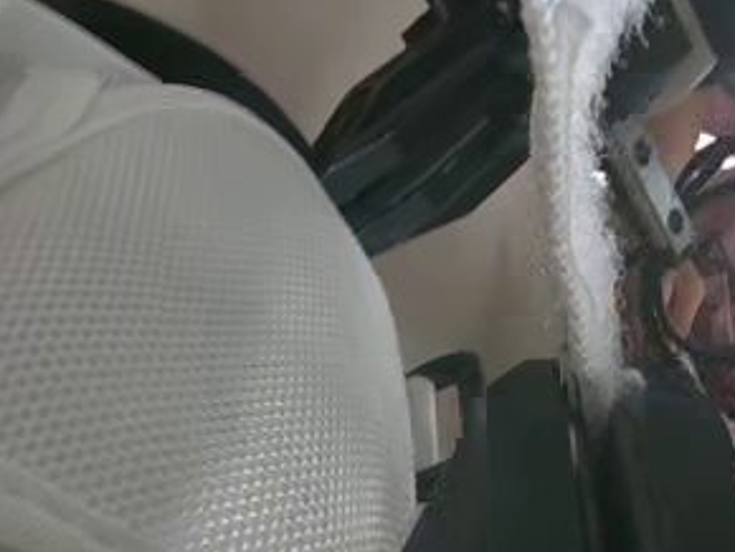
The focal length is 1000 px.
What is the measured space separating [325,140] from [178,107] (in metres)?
0.081

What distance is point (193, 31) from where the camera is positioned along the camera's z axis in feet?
0.933

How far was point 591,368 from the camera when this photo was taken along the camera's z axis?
80 mm

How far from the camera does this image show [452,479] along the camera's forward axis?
0.073 meters

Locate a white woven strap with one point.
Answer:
(571, 130)

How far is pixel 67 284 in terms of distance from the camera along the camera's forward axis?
0.119m

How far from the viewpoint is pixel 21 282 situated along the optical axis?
11.6 centimetres

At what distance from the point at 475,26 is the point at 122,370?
0.141 m

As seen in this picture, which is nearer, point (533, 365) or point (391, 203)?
point (533, 365)

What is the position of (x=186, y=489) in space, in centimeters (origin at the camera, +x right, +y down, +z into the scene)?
(-2.0, 2.4, 11.3)

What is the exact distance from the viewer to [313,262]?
15.0 cm

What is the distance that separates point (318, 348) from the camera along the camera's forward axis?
14.0 centimetres

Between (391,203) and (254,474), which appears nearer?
(254,474)

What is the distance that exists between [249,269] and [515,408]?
0.067 m

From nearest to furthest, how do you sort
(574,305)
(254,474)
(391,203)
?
(574,305)
(254,474)
(391,203)

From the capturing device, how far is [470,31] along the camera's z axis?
22.8 centimetres

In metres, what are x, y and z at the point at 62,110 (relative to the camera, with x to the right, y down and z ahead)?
(-0.038, -0.021, 0.134)
